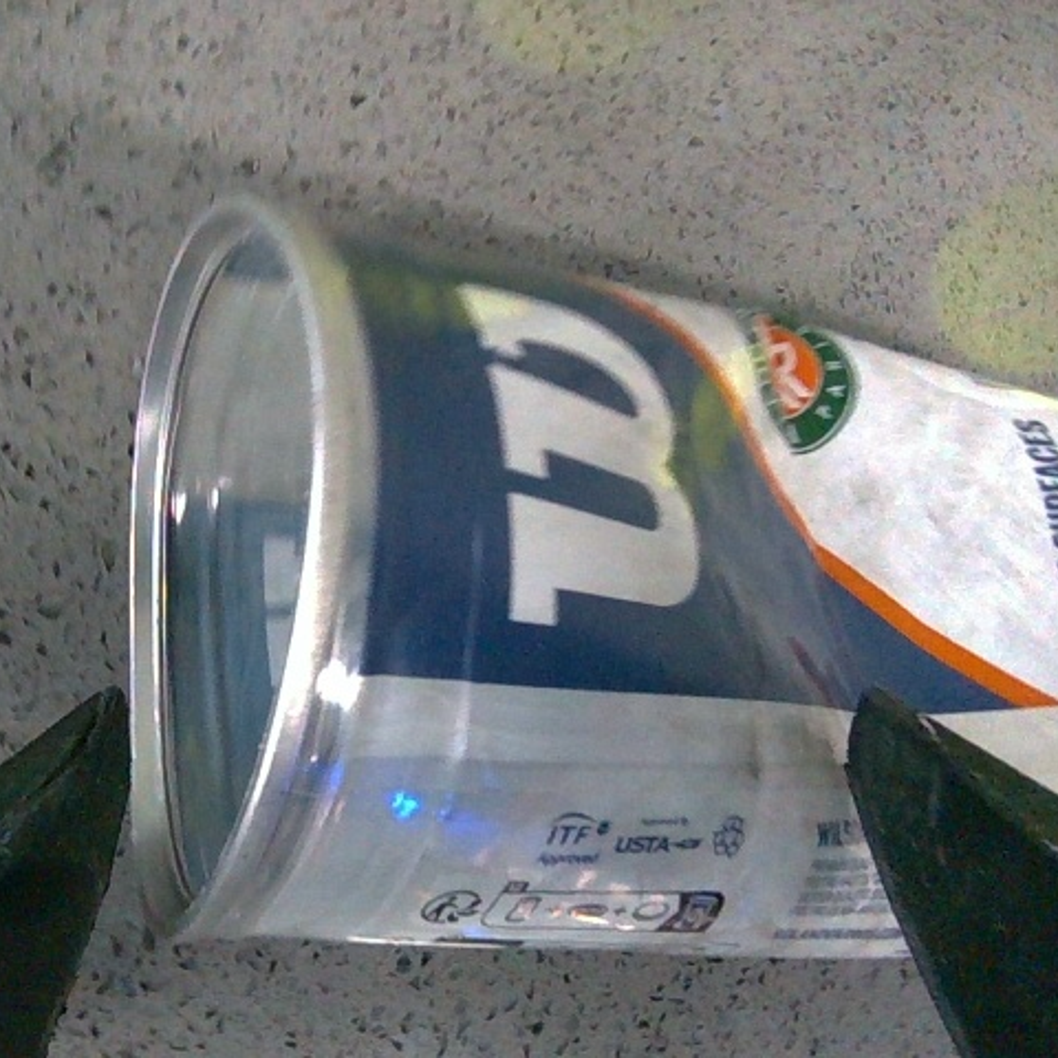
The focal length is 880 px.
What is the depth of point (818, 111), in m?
0.217
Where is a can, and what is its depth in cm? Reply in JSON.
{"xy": [512, 644], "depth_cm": 8.2}
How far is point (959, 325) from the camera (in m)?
0.230
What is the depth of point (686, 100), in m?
0.196
